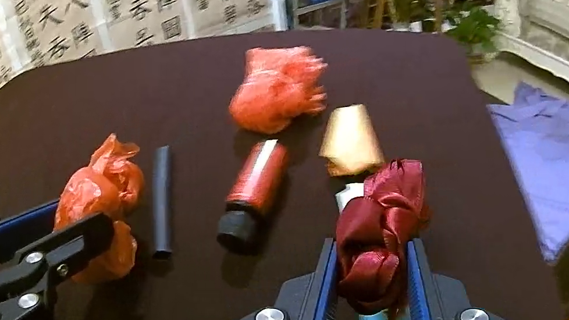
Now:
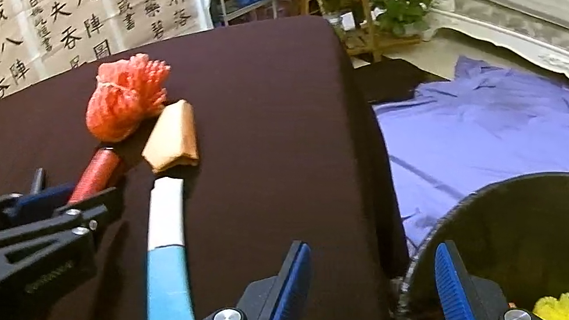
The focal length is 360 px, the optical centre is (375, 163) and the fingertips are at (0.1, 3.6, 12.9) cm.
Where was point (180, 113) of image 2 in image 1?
[362, 118]
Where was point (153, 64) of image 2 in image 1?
[312, 59]
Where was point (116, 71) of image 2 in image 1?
[280, 60]
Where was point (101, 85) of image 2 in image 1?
[258, 72]
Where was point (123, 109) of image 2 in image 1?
[285, 101]
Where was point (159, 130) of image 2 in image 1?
[342, 132]
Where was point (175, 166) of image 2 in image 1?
[363, 172]
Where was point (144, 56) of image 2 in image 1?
[307, 49]
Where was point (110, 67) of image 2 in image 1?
[269, 55]
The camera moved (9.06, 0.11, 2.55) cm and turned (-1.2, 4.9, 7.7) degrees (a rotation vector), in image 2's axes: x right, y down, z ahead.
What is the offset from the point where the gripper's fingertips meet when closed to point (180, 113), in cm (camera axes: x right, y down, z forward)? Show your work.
Same point in image 1: (362, 118)
Lens distortion: too large to triangulate
Estimated depth: about 20.2 cm
Right of the camera: about -12.4 cm
Down from the camera: about -3.2 cm
From the fingertips = (right, down, depth) - fingertips = (-12.4, -3.2, 20.2) - (0.1, 3.6, 12.9) = (-12.5, -6.8, 7.3) cm
Would closing now pinch that exact spot? no
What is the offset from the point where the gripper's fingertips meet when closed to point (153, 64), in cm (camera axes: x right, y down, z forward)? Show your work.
Same point in image 1: (312, 59)
Lens distortion: too large to triangulate
Estimated depth: about 23.4 cm
Right of the camera: about -17.3 cm
Down from the camera: about -7.8 cm
From the fingertips = (right, down, depth) - fingertips = (-17.3, -7.8, 23.4) - (0.1, 3.6, 12.9) = (-17.4, -11.4, 10.5) cm
Would closing now pinch that exact spot? no
